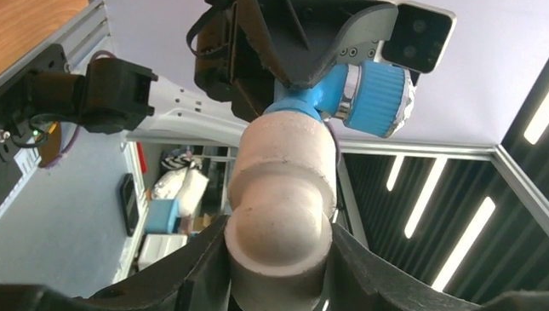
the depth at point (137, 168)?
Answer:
approx. 947 millimeters
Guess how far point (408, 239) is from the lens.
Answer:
approx. 3907 millimeters
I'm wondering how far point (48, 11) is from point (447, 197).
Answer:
approx. 3388 millimeters
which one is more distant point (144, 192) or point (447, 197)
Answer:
point (447, 197)
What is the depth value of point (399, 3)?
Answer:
approx. 263 millimeters
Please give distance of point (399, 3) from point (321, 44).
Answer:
approx. 104 millimeters
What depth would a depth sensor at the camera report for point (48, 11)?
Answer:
approx. 518 millimeters
